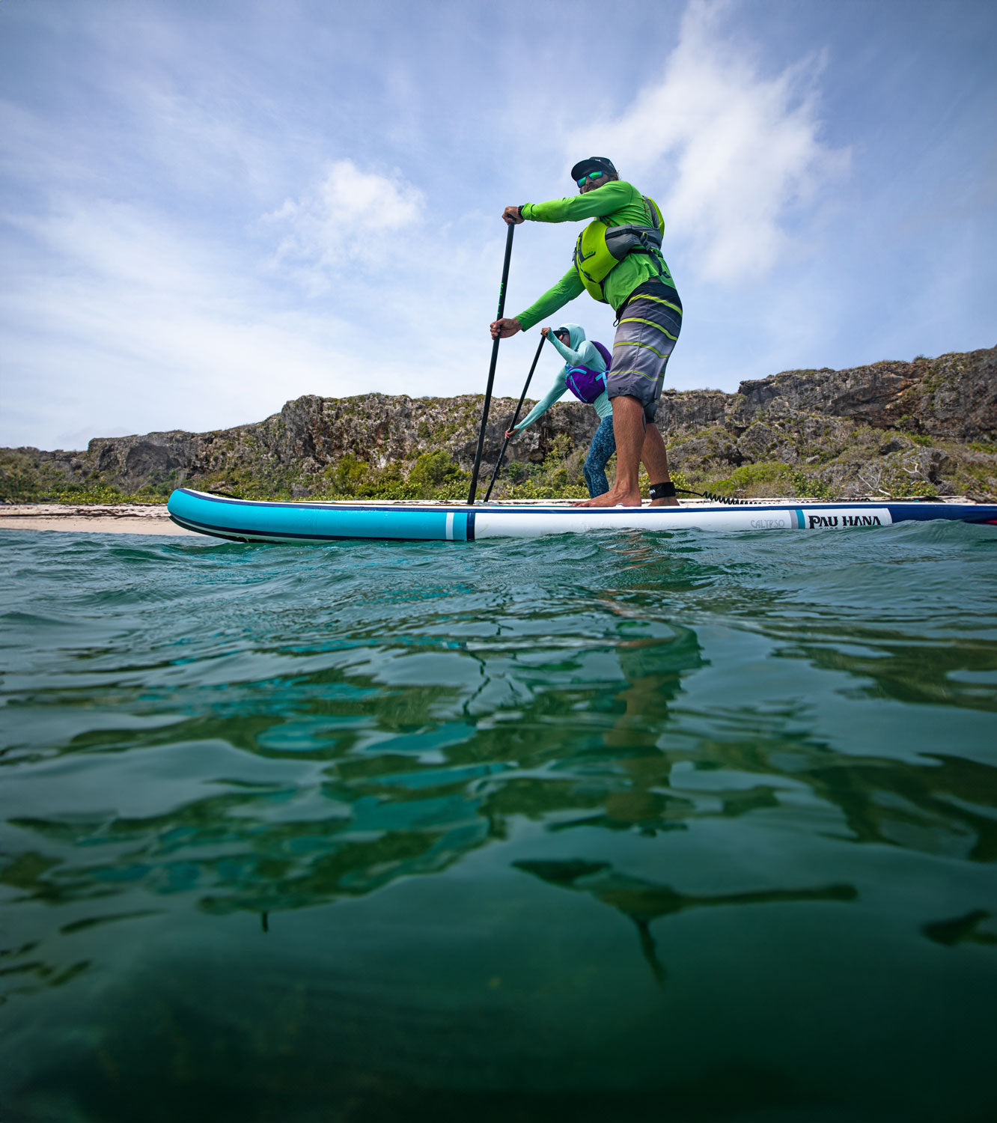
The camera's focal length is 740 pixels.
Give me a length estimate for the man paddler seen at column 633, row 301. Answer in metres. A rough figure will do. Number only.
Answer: 1.7
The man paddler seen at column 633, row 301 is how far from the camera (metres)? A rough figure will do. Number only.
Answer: 3.6
